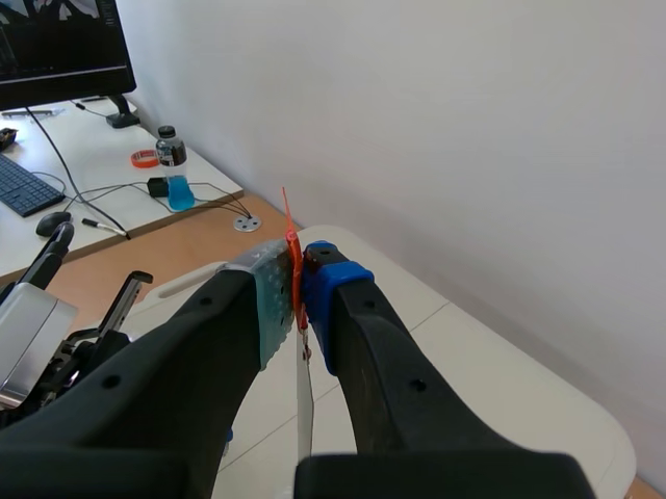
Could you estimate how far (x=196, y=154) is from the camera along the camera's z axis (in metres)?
1.357

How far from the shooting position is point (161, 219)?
1.058m

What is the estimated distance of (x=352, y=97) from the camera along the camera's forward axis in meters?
0.763

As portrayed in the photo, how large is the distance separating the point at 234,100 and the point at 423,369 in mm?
1135

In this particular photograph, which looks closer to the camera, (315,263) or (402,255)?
(315,263)

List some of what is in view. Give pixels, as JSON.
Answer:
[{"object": "orange handle", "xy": [292, 244]}]

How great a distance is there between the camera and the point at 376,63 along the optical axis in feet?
2.275

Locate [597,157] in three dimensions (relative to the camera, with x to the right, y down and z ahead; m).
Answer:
(0.319, -0.111, 0.498)

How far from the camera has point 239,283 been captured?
97 mm

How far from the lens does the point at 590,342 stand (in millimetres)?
597

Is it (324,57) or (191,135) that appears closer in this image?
(324,57)

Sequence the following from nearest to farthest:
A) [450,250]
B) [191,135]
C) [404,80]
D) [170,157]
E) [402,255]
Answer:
[404,80], [450,250], [402,255], [170,157], [191,135]

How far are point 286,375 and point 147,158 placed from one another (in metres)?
1.065

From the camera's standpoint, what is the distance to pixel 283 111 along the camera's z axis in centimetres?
94.2

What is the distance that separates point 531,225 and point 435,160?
18.6 cm

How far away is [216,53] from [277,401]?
94.3cm

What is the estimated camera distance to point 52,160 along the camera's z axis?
126.1 centimetres

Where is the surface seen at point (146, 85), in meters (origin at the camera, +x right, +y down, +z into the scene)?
(-0.726, -0.606, 1.513)
